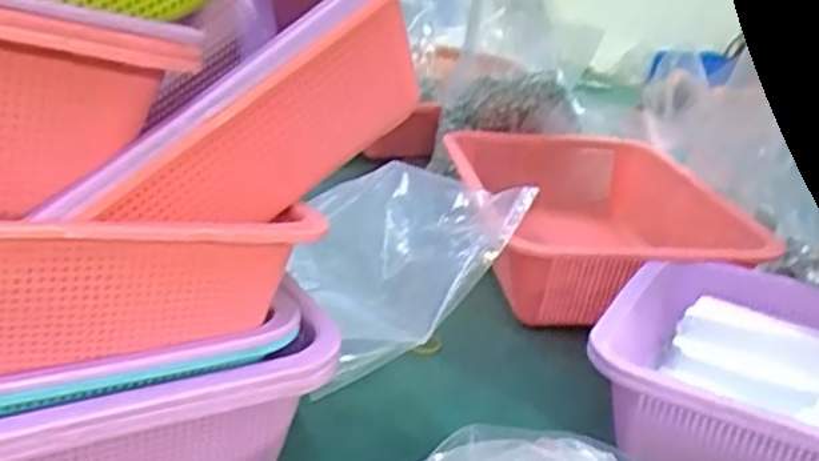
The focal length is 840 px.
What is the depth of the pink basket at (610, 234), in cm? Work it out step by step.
Opposite edges: (444, 137), (783, 251)
True size ≈ 33.2 cm
Size in pixels = √((783 − 444)² + (251 − 137)²) = 358 px
Depth = focal length × true size / size in pixels = 840 × 33.2 / 358 = 77.9 cm
